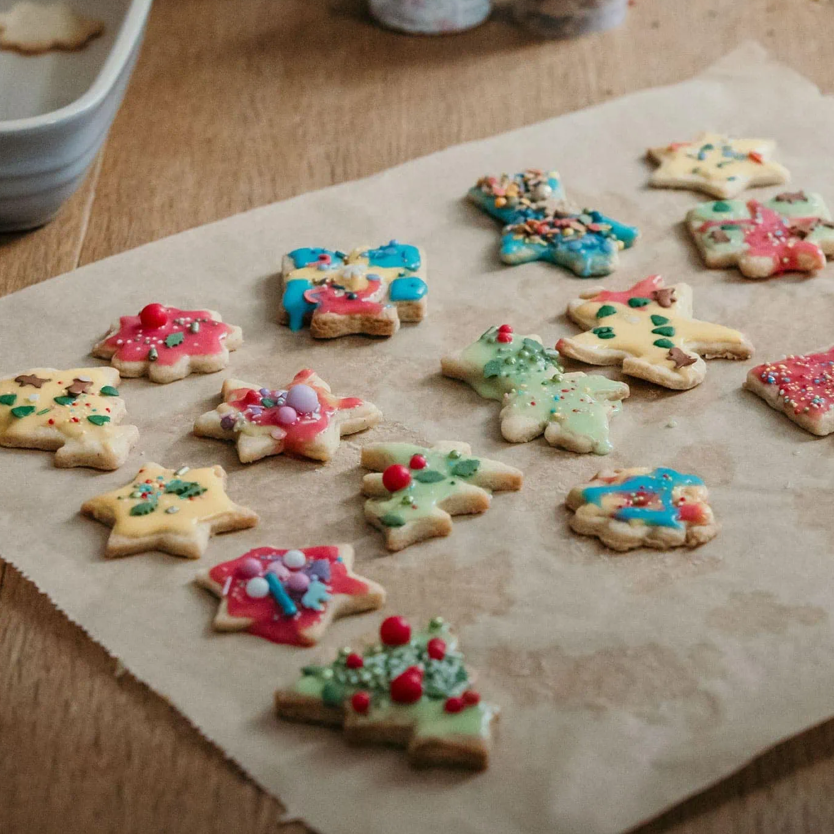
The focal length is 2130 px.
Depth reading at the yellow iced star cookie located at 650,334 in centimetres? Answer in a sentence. The distance from the camera to the yellow iced star cookie located at 650,334 comes out to 65.7 centimetres.
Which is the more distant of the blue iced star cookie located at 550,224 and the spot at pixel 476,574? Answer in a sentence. As for the blue iced star cookie located at 550,224 and the spot at pixel 476,574, the farther away is the blue iced star cookie located at 550,224.
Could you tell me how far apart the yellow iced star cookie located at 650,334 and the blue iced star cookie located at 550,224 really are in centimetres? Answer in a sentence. A straight line from the yellow iced star cookie located at 650,334 to the blue iced star cookie located at 550,224 would be 6.9 centimetres long.
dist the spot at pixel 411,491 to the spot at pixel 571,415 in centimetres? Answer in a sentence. The spot at pixel 571,415 lies at a distance from the spot at pixel 411,491 of about 5.8 centimetres.
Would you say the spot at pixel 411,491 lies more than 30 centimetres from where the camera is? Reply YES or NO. YES.
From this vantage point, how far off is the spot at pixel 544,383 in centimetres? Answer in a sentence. Judging by eye, the spot at pixel 544,383 is 63.7 centimetres from the camera.
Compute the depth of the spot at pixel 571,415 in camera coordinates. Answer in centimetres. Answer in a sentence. The spot at pixel 571,415 sits 62.5 centimetres from the camera.
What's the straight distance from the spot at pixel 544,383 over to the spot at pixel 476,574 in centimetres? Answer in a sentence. The spot at pixel 544,383 and the spot at pixel 476,574 sit about 8.0 centimetres from each other.
